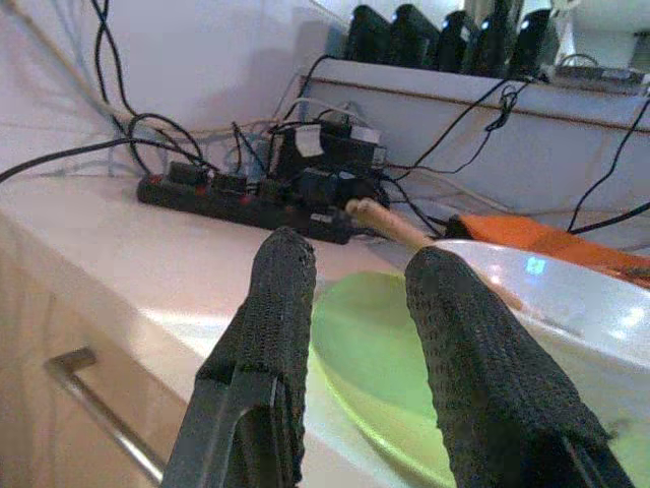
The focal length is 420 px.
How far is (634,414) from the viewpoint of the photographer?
0.483 ft

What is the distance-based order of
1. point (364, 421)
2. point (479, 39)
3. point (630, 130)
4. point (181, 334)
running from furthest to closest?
point (479, 39) → point (630, 130) → point (181, 334) → point (364, 421)

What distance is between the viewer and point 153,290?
27.7cm

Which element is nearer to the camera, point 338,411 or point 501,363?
point 501,363

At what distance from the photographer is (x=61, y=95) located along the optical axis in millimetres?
461

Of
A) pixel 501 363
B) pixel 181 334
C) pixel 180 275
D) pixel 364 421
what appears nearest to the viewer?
pixel 501 363

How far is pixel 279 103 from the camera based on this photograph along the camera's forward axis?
738 millimetres

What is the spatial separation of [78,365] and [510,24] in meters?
0.731

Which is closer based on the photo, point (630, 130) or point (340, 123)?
point (630, 130)

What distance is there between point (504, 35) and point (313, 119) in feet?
1.088

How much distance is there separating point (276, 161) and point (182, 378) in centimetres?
52.5

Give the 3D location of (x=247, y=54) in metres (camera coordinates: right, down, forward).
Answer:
(-0.128, -0.303, 0.652)

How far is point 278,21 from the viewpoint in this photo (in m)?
0.689

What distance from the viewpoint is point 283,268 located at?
85mm

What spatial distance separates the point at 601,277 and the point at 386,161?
0.477 metres

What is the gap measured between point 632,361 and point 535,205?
1.641ft

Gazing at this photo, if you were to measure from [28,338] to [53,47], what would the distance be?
31.1cm

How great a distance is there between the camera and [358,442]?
166mm

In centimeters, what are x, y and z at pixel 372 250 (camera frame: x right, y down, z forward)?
(5.2, 1.0, 46.9)

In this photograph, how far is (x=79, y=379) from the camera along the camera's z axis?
30.3 cm

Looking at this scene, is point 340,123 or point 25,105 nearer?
point 25,105

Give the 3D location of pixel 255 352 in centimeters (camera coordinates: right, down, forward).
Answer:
(-1.1, 1.7, 6.3)

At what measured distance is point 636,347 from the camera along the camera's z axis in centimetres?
22.8
